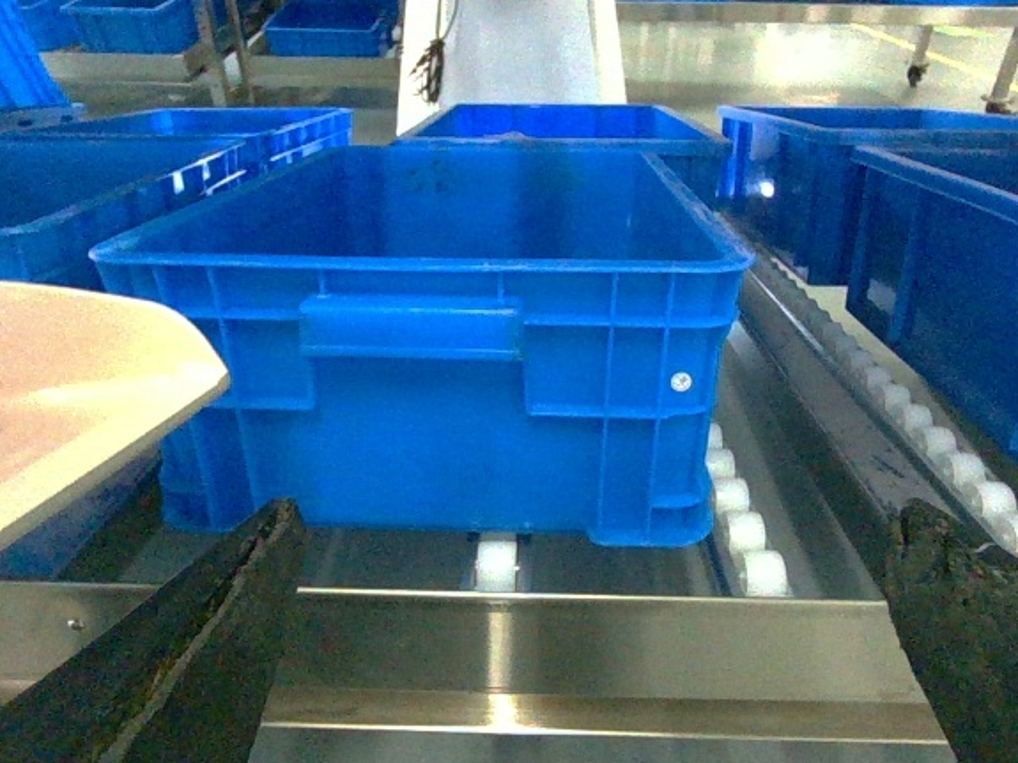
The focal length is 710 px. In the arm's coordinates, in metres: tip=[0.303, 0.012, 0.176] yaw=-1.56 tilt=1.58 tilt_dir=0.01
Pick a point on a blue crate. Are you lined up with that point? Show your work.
Blue crate: at (454, 331)
Spot straight below the gripper: (564, 758)
Offset right in the image ≈ -0.041 m
Offset up in the image ≈ 0.211 m
Image right, in the arm's axes = (cos(yaw), sin(yaw)) = (cos(-1.56), sin(-1.56)) = (0.011, -1.000)
Image up, in the arm's axes = (-sin(yaw), cos(yaw)) = (1.000, 0.011)
Move = offset right * image right + offset up * image up = -0.041 * (0.011, -1.000) + 0.211 * (1.000, 0.011) = (0.211, 0.043) m
Goal = tip + move = (0.303, 0.012) + (0.211, 0.043) = (0.514, 0.055) m
Distance to move = sqrt(0.211^2 + 0.043^2) = 0.215 m
Lined up (within 0.02 m)? 0.215 >= 0.02, so no
